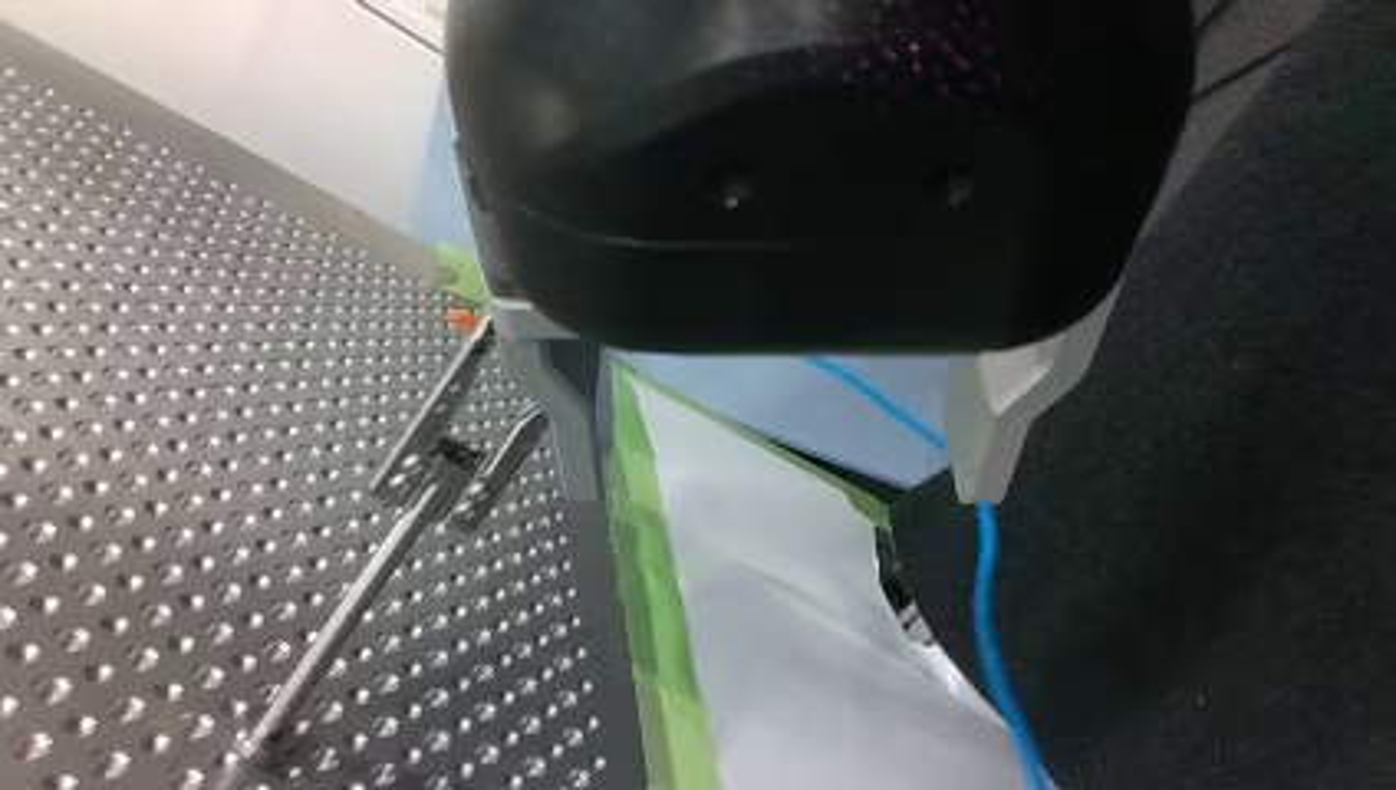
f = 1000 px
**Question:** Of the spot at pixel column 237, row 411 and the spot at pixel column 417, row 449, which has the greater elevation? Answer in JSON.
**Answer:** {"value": "spot at pixel column 417, row 449"}

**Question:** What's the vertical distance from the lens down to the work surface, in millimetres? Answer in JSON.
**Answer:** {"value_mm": 256}

